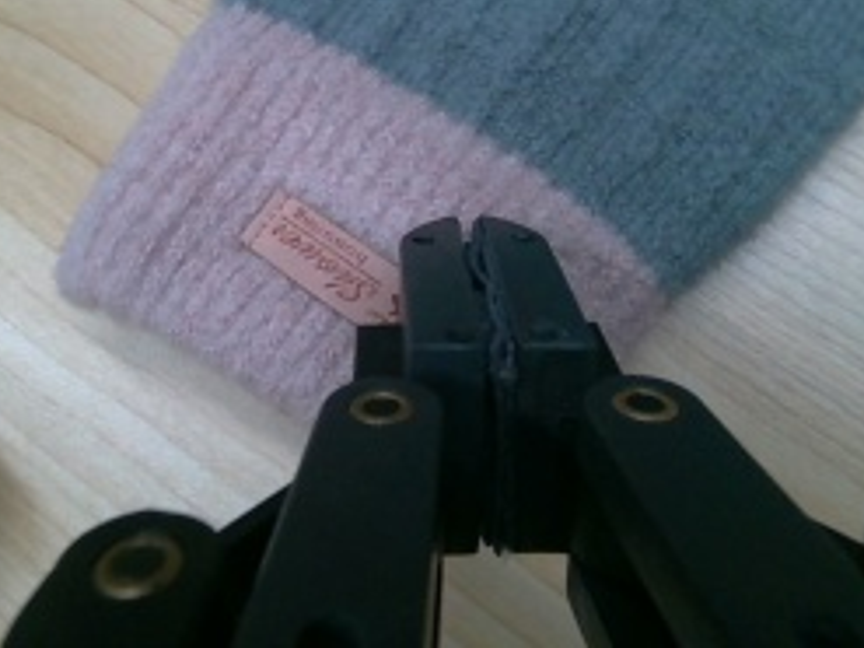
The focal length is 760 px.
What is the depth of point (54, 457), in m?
0.13
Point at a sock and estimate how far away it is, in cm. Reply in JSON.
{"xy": [568, 15], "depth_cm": 12.9}
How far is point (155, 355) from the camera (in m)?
0.13
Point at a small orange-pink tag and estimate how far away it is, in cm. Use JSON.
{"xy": [327, 260], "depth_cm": 11.9}
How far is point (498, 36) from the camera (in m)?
0.13
